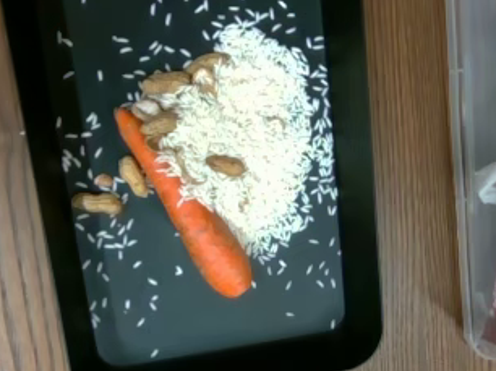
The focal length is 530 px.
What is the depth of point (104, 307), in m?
0.328
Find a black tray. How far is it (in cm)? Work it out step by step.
Position in the image: (214, 344)
Opposite edges: (36, 179), (370, 154)
Size in the image = sqrt((370 - 36)^2 + (179 - 154)^2) = 335 px
Real size ≈ 20.5 cm
Depth = focal length * real size / size in the image = 530 * 20.5 / 335 = 32.4 cm
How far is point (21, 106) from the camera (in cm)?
29.5
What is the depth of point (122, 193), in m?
0.316
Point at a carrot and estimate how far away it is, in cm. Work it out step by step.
Position in the image: (218, 255)
Opposite edges: (120, 109), (242, 292)
Size in the image = sqrt((242 - 120)^2 + (292 - 109)^2) = 220 px
Real size ≈ 12.8 cm
Depth = focal length * real size / size in the image = 530 * 12.8 / 220 = 30.8 cm
